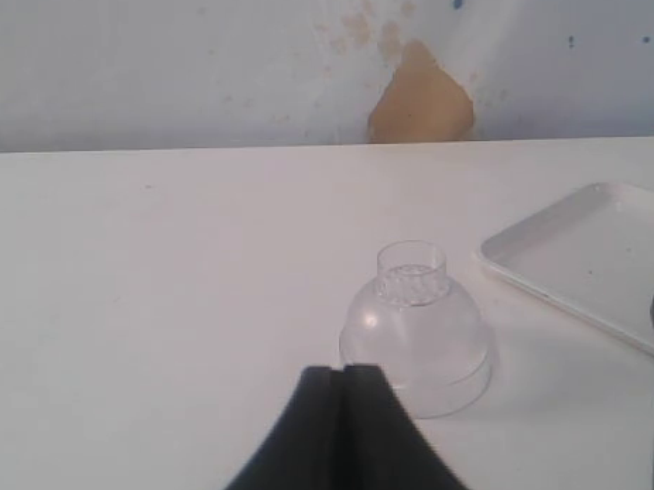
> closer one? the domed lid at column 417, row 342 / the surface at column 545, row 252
When the domed lid at column 417, row 342 and the surface at column 545, row 252 are compared by distance to the camera, the closer is the domed lid at column 417, row 342.
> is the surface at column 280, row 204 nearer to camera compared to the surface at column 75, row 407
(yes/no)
No
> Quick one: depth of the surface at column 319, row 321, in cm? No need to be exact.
The surface at column 319, row 321 is at a depth of 47 cm.
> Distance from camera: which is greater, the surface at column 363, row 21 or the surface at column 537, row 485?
Seen from the camera, of the surface at column 363, row 21 and the surface at column 537, row 485 the further one is the surface at column 363, row 21.
